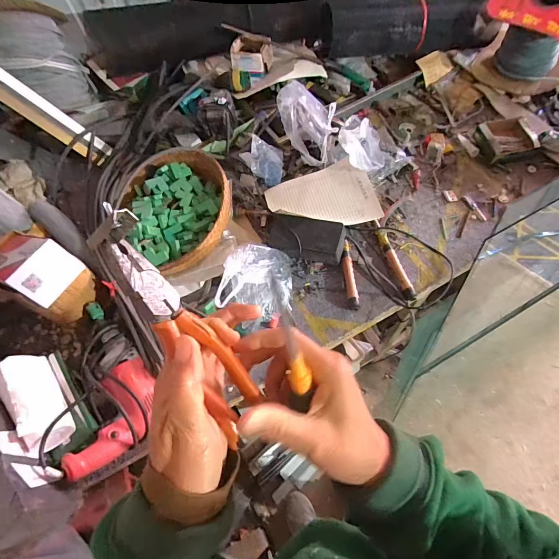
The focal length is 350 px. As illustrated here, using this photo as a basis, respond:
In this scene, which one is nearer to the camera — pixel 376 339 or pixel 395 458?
pixel 395 458

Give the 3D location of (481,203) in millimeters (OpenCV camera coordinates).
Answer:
(528, -198, 883)

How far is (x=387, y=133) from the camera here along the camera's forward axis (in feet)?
3.23

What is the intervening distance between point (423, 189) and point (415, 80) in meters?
0.42

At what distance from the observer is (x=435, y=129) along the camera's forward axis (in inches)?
39.50

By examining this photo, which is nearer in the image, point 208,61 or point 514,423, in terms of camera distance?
point 208,61

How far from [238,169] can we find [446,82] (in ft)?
2.28

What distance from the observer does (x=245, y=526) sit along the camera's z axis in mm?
1265

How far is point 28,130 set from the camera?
3.377 feet

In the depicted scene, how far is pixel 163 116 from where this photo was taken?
945mm

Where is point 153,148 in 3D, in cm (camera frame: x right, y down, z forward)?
(-33.6, -35.0, 96.6)

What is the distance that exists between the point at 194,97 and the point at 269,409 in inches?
37.11

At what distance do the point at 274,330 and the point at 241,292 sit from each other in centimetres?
48.2

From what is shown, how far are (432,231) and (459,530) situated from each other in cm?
70.0

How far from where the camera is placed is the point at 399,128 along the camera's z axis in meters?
1.00

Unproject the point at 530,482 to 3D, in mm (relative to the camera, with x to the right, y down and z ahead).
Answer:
(927, 748, 1226)

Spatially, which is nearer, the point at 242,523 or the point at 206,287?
the point at 206,287

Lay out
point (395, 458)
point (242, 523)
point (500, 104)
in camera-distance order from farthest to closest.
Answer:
point (242, 523) > point (500, 104) > point (395, 458)

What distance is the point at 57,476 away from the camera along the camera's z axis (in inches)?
21.49

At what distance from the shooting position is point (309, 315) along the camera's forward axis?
2.541 feet

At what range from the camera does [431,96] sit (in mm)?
1046

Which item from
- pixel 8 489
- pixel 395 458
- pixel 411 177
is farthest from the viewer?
pixel 411 177

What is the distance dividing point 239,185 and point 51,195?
0.49 m
